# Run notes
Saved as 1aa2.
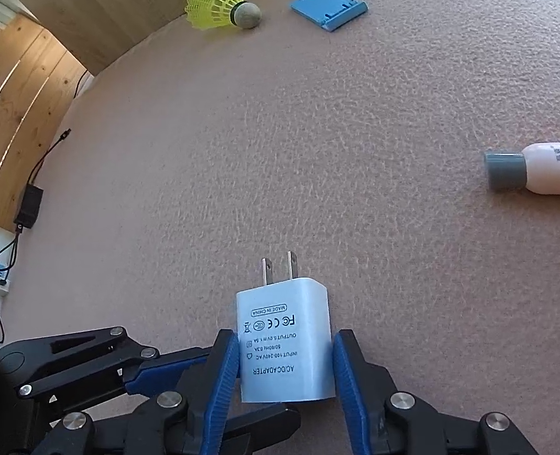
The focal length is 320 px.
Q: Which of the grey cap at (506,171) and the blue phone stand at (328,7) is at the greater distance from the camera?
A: The blue phone stand.
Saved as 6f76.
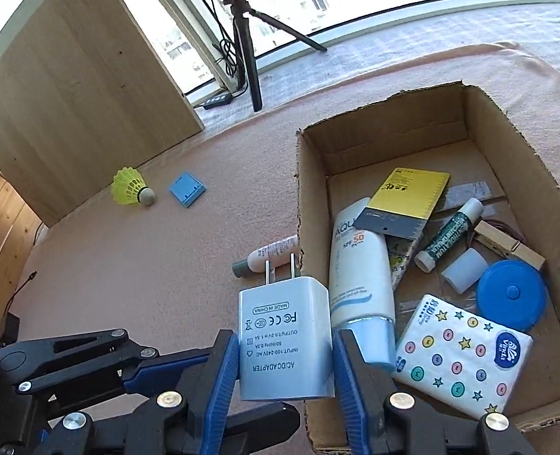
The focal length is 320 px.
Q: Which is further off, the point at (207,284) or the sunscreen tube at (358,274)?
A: The point at (207,284).
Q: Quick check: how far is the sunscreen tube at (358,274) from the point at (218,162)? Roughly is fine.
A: Roughly 12 inches.
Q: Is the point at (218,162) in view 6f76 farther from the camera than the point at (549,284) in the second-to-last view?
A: Yes.
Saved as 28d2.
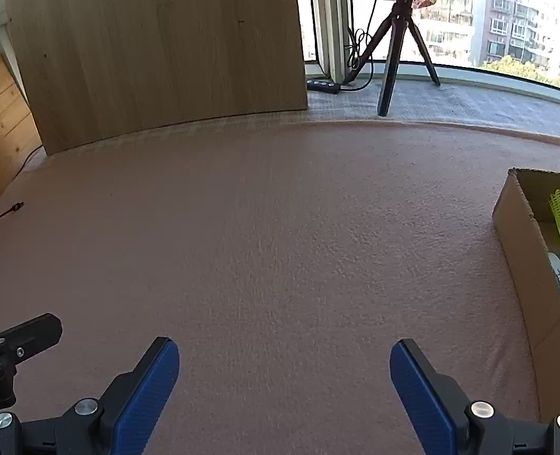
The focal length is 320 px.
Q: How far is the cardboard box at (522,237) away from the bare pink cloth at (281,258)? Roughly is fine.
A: Roughly 8 inches.
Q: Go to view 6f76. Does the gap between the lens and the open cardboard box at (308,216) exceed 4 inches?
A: Yes.
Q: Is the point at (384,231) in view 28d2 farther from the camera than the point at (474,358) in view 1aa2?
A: Yes.
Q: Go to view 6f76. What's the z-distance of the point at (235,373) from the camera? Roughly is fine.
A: Roughly 4 inches.
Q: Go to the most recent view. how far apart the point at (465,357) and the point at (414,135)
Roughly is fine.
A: Roughly 12 inches.
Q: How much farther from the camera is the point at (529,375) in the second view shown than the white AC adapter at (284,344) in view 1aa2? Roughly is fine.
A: 1 inch.
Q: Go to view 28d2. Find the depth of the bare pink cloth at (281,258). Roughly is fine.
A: Roughly 11 inches.
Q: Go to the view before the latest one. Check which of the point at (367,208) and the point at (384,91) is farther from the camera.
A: The point at (384,91).
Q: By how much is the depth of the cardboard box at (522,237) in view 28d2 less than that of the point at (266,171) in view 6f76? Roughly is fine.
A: 6 inches.
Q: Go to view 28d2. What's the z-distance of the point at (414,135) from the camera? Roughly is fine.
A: Roughly 16 inches.
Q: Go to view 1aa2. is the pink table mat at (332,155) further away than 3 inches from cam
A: Yes.
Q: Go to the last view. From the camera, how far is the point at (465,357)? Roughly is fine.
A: Roughly 8 inches.
